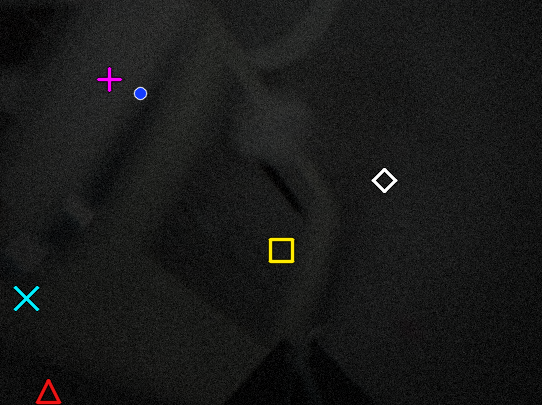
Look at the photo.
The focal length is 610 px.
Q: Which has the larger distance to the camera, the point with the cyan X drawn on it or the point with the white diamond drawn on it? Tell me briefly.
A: The farther one is the point with the white diamond drawn on it.
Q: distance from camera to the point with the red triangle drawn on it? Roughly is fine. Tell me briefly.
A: The point with the red triangle drawn on it sits about 39 cm away.
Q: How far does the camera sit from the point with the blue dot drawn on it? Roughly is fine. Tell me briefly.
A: 21 cm.
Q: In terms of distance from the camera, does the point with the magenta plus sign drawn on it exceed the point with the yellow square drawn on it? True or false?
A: False
